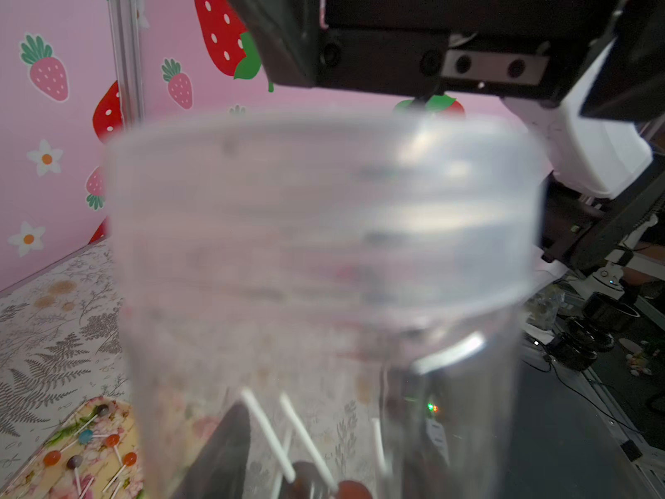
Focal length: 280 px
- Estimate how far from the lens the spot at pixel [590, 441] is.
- 22.1in.
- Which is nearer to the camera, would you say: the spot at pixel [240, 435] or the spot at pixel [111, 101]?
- The spot at pixel [240, 435].
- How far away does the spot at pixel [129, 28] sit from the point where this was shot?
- 22.9in.
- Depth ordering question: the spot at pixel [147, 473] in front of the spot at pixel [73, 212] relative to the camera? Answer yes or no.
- Yes.
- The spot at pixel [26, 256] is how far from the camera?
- 20.3in.
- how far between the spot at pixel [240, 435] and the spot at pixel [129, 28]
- 31.6in.
